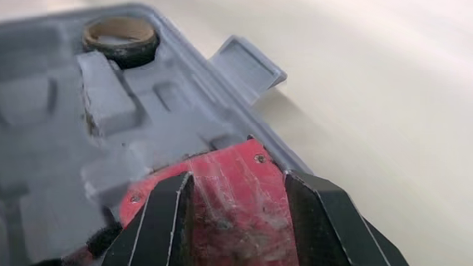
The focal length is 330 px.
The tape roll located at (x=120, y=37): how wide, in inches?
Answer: Looks like 1.5 in.
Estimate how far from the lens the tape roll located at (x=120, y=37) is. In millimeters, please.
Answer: The tape roll located at (x=120, y=37) sits about 176 mm away.
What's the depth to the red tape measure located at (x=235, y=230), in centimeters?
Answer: Its depth is about 9.7 cm.
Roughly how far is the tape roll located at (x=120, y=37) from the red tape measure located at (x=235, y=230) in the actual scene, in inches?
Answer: Looks like 5.1 in.
